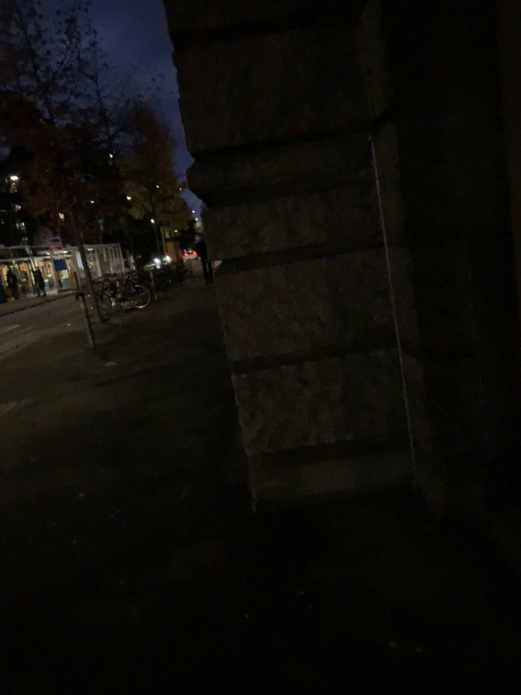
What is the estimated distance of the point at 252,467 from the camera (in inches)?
119

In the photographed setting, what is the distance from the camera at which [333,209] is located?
276 cm

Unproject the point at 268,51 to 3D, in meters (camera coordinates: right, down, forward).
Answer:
(0.04, -1.31, 2.64)

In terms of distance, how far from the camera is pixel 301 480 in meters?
3.03

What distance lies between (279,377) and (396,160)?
1.17 metres

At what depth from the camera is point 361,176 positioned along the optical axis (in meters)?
2.73

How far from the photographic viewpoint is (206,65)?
2646 millimetres

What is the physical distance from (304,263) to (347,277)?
0.22 meters

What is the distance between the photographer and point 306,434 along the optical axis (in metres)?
2.98

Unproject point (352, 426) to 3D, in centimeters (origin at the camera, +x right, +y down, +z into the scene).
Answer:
(48, 44, 298)

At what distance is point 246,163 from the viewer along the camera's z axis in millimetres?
2709

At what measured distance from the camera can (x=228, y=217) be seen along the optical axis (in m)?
2.76

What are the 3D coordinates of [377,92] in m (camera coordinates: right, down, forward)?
(0.54, -1.13, 2.65)

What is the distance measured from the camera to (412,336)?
2.58m

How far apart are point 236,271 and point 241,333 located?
307 mm
